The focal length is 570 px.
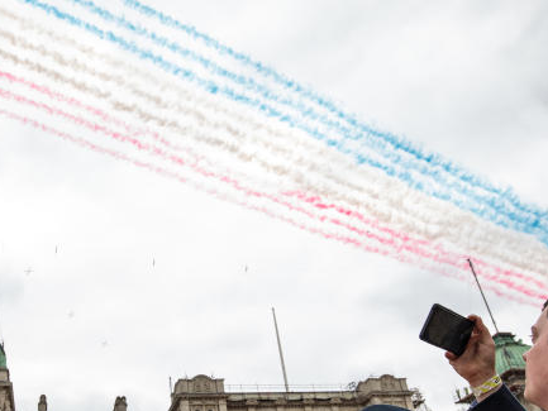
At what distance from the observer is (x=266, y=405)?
1786 inches

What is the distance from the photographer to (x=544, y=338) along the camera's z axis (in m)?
2.19

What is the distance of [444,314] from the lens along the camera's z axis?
3022 mm

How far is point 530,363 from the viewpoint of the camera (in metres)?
2.12

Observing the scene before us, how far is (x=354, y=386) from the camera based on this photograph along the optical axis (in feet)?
162

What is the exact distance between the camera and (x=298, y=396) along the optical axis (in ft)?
154

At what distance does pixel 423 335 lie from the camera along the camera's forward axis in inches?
120

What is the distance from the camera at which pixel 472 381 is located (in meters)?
3.07

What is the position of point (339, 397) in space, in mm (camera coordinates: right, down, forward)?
(5542, 16697, 47863)

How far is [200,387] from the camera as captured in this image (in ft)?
140

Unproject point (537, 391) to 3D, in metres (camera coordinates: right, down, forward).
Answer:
(1.00, 0.72, 2.18)
